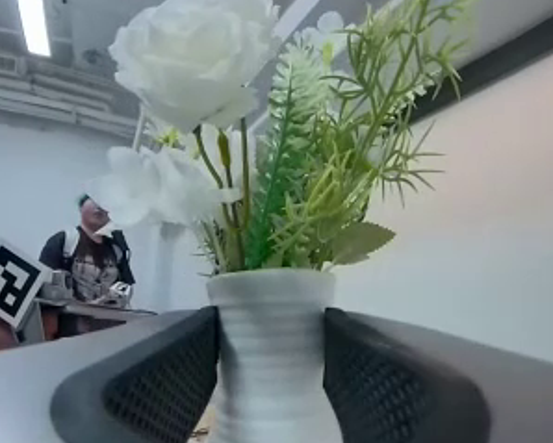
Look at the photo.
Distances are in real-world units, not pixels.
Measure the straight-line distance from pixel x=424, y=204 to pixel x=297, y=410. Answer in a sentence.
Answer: Measured point to point, pixel x=424, y=204 and pixel x=297, y=410 are 35.9 inches apart.
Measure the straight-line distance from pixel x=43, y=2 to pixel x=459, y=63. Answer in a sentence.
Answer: Measured point to point, pixel x=43, y=2 and pixel x=459, y=63 are 91.7 inches apart.
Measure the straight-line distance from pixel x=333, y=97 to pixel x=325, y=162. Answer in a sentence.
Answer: Measured point to point, pixel x=333, y=97 and pixel x=325, y=162 are 1.1 inches apart.
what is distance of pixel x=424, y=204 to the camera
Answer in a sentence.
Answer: Pixel x=424, y=204 appears at a camera distance of 34.4 inches.
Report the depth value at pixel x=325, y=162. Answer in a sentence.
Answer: In this image, the depth of pixel x=325, y=162 is roughly 4.3 inches.
